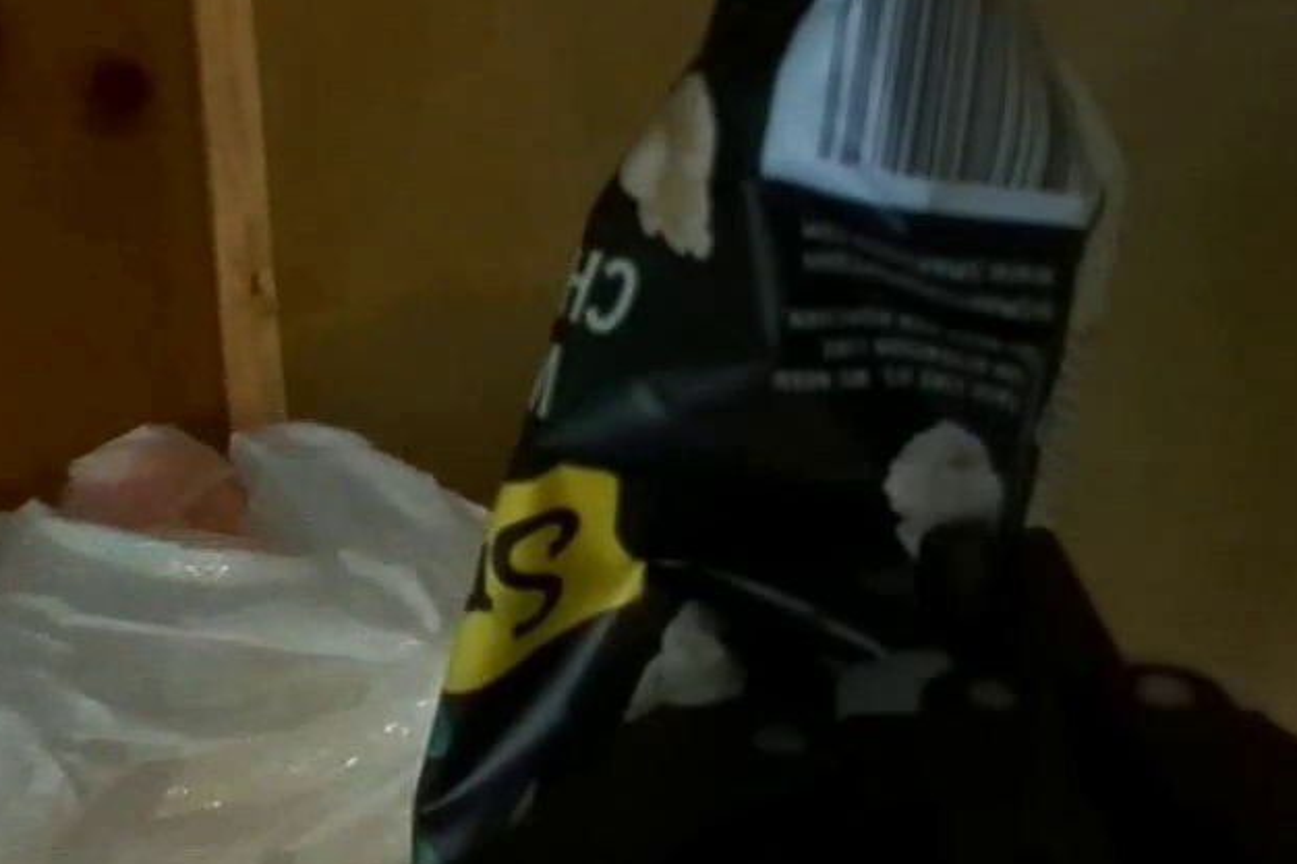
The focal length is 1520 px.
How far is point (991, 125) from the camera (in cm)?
13.8
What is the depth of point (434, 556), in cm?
26.9
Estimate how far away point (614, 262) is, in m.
0.145
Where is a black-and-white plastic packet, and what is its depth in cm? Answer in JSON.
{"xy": [792, 390], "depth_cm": 14.1}
